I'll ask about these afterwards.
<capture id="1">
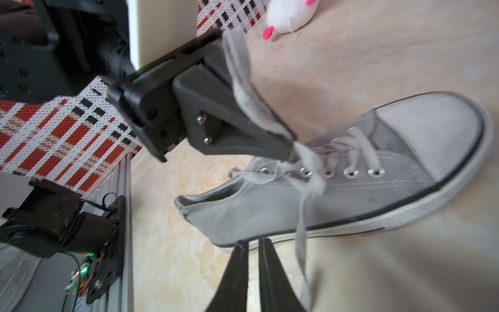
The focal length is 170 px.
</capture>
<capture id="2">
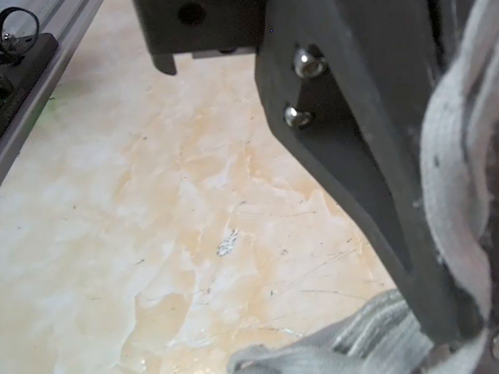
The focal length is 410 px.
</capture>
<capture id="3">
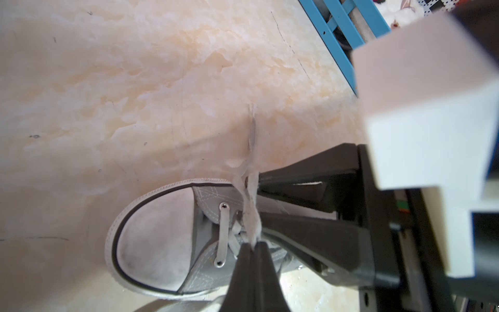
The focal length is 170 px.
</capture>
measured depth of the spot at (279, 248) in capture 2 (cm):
22
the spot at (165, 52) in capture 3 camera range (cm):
22
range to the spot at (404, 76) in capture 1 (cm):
20
